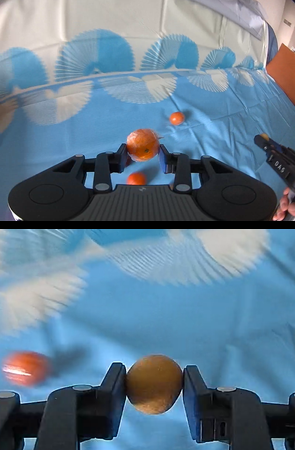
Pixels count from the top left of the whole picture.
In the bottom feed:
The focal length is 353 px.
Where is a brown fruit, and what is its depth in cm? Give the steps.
Position in the image: (155, 383)
Opposite edges: (154, 355), (154, 414)
Apparent size = 414 − 355 = 59 px
True size ≈ 2.3 cm
Distance from the camera = focal length × true size ÷ apparent size = 353 × 2.3 ÷ 59 = 13.8 cm
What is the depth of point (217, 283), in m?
0.428
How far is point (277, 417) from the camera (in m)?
0.088
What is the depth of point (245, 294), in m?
0.402
